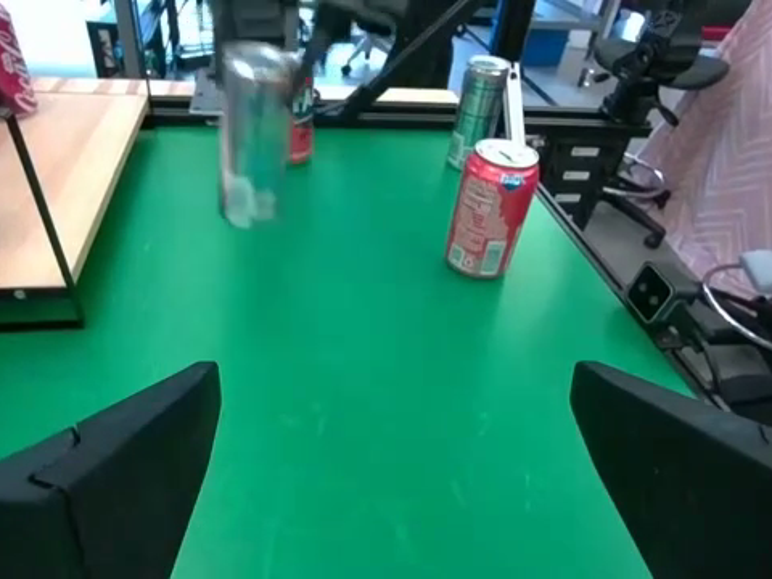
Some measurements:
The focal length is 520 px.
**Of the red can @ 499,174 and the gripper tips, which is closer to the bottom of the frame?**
the gripper tips

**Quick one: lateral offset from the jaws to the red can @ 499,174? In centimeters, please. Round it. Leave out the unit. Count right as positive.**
12

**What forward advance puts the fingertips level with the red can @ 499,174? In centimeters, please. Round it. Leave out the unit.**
35

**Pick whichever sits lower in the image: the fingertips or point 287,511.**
point 287,511

